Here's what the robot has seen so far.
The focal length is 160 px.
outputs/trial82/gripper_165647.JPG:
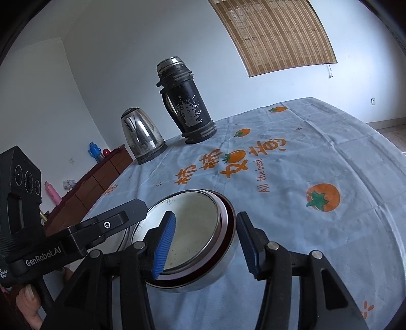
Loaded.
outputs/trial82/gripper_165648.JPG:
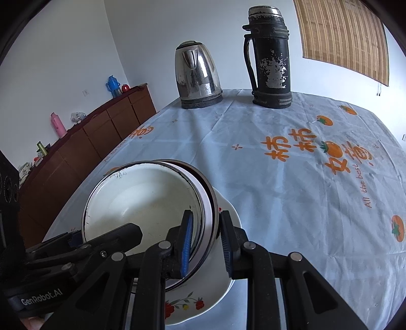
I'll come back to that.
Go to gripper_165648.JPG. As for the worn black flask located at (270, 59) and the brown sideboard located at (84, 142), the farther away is the brown sideboard.
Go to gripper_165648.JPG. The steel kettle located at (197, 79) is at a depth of 451 mm.
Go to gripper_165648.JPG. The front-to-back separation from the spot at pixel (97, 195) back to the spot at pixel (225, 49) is 1149 mm.
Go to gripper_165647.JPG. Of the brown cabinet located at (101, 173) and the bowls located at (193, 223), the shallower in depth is the bowls.
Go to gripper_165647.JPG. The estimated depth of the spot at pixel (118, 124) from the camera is 2138 mm.
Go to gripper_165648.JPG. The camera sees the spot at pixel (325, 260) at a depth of 120 mm.
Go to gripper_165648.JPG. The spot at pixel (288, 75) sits 337 mm from the camera.
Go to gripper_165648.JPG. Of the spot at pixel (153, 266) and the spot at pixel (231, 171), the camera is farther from the spot at pixel (231, 171).
